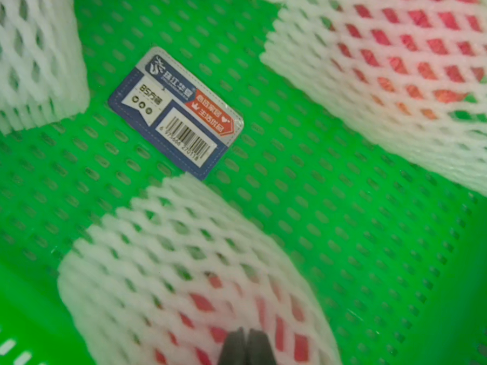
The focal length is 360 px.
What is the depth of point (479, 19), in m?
0.119
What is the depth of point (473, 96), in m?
0.122
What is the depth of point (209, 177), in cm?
16.2
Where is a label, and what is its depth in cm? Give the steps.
Position in the image: (176, 113)
Opposite edges: (130, 73), (224, 153)
Span in the image = √((224 - 130)² + (153 - 73)²) = 123 px
Actual span ≈ 5.4 cm
Distance from the camera = focal length × actual span / span in the image = 360 × 5.4 / 123 = 15.8 cm
